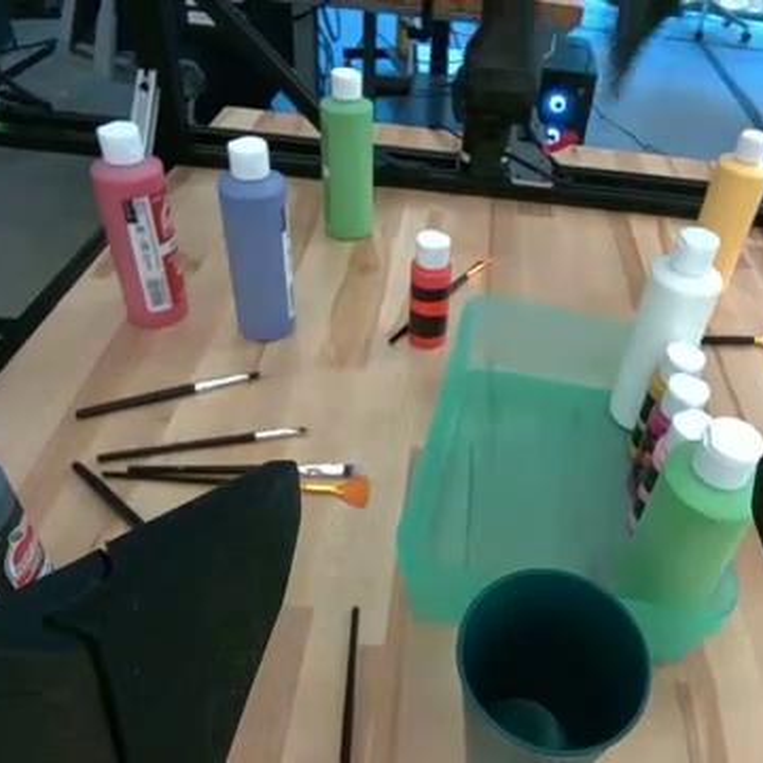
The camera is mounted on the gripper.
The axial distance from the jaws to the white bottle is 347 mm.
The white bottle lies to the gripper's right.
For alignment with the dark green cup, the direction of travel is right.
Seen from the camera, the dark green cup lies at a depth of 343 mm.
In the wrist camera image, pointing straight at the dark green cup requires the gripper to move down.
